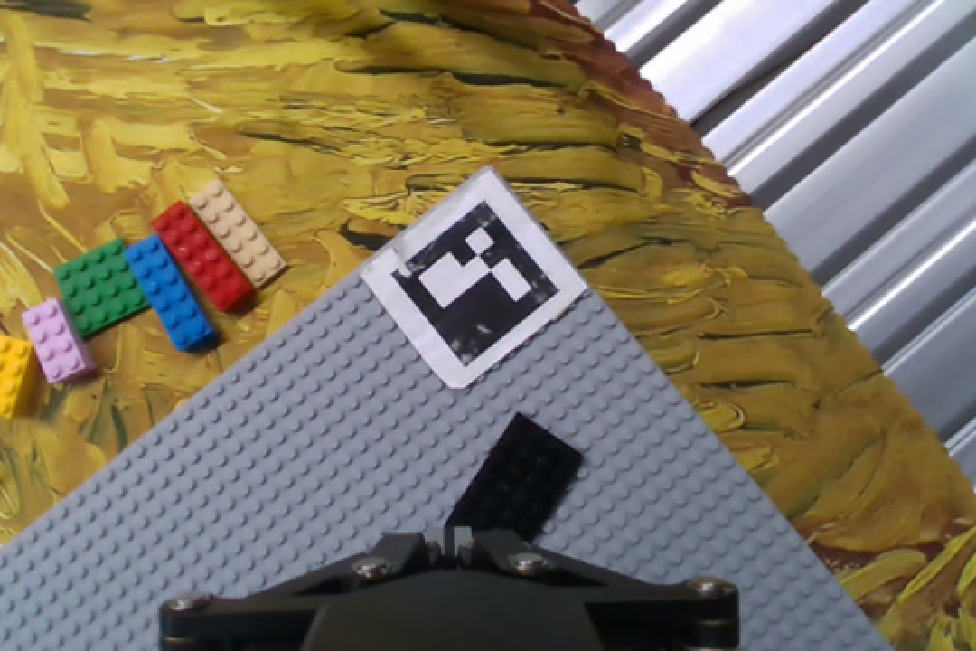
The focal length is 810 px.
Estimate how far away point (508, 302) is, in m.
0.334
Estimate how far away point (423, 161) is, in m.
0.345
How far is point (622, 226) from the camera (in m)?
0.337
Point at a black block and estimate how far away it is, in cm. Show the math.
Location: (512, 480)
Edge pixels: (481, 468), (552, 514)
Span in pixels = sqrt((552 - 481)^2 + (514 - 468)^2) = 85 px
Actual span: about 3.3 cm
Depth = focal length * actual span / span in pixels = 810 * 3.3 / 85 = 31.4 cm
